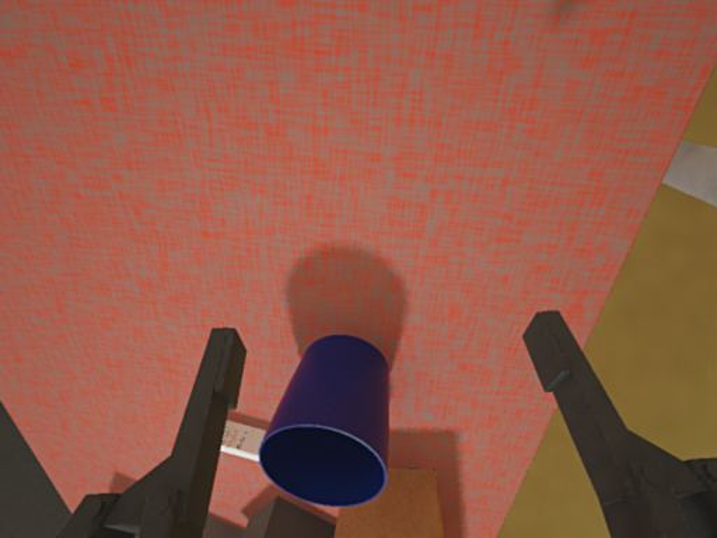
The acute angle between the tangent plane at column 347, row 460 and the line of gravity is 2°.
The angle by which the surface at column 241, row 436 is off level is 90°.
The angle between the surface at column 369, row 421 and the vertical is 2°.
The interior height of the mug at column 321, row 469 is 3.0 inches.
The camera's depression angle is 60°.
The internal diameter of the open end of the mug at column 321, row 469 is 3.0 inches.
